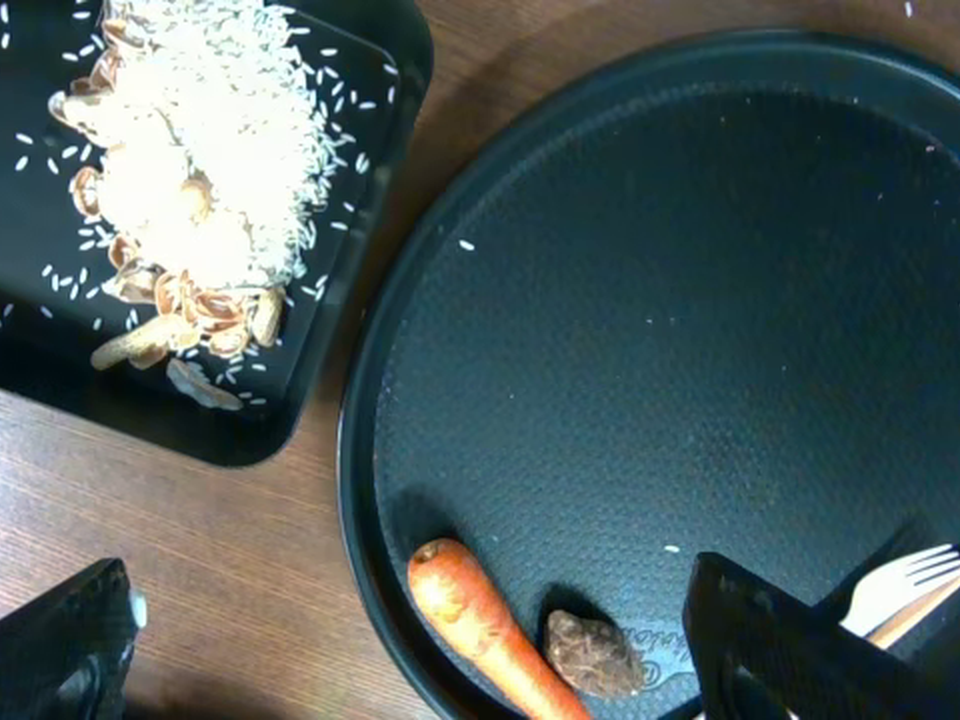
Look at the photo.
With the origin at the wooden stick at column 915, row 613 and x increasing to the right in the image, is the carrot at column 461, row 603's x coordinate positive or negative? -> negative
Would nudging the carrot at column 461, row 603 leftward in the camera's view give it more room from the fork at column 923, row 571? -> yes
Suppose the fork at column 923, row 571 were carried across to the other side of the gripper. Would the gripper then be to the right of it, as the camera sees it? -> yes
